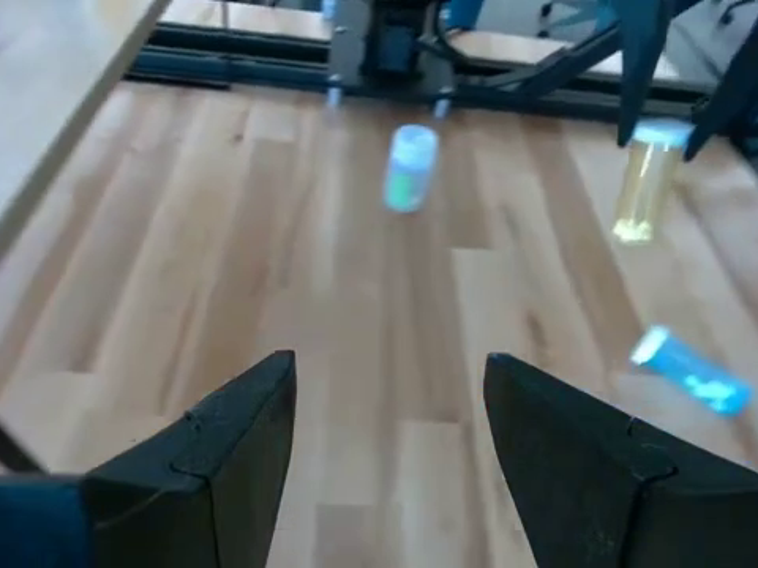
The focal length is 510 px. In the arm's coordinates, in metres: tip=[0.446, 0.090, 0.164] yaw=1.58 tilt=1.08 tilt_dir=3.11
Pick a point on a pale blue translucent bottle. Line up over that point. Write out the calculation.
Pale blue translucent bottle: at (416, 139)
Where the gripper would land: below the picture
Gap right in the picture ≈ 0.042 m
Gap up in the picture ≈ 0.266 m
Picture right, in the arm's axes = (cos(yaw), sin(yaw)) = (cos(1.58), sin(1.58)) = (-0.009, 1.000)
Picture up, in the arm's axes = (-sin(yaw), cos(yaw)) = (-1.000, -0.009)
Move = gap right × picture right + gap up × picture up = 0.042 × (-0.009, 1.000) + 0.266 × (-1.000, -0.009) = (-0.266, 0.040) m
Target = tip + move = (0.446, 0.090) + (-0.266, 0.040) = (0.180, 0.130) m
Length of the move = √((-0.266)² + 0.040²) = 0.269 m
Already lined up (within 0.02 m)? 0.269 ≥ 0.02, so no
